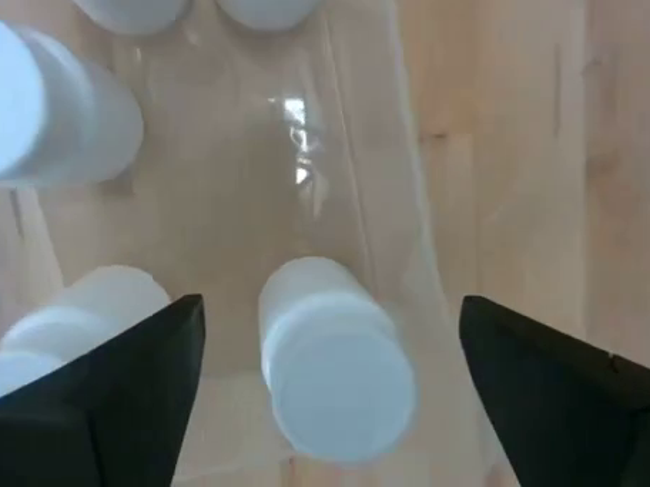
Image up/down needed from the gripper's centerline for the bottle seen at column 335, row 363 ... down
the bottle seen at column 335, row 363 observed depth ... 11 centimeters
